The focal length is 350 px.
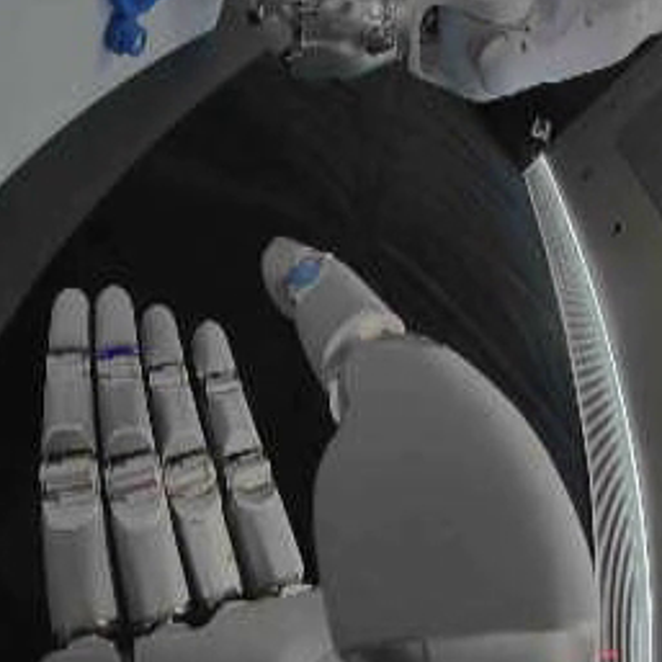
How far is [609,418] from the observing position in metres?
1.31

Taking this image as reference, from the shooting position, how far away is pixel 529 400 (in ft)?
3.71

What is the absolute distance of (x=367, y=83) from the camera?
147.3cm

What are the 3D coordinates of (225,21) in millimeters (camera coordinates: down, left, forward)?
(-279, 110, 325)

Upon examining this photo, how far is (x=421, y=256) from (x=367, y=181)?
25.8 cm

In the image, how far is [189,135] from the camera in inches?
30.72

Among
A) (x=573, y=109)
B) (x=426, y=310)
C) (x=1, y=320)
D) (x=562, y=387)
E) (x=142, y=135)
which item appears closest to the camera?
(x=1, y=320)

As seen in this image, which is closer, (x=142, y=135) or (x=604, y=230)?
(x=142, y=135)

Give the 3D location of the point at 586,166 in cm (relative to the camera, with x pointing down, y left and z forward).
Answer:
(-94.1, -171.0, 192.8)

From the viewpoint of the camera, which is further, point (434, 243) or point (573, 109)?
point (573, 109)

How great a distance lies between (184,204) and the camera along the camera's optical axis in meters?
0.69

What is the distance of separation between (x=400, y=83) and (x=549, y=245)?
122.5cm

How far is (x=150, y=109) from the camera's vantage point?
0.28 m

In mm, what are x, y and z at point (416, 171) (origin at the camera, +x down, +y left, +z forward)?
(-514, -338, 1329)

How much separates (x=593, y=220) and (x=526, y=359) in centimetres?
118.6

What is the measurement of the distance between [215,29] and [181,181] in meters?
0.45

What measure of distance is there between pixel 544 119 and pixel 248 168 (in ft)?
8.47

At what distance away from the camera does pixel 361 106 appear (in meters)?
1.33

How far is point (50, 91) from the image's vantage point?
0.450ft

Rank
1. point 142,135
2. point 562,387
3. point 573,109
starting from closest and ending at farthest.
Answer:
point 142,135 < point 562,387 < point 573,109

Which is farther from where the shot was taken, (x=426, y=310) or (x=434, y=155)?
(x=434, y=155)

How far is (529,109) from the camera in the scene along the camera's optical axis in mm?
2317

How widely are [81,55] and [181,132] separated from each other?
0.71 metres
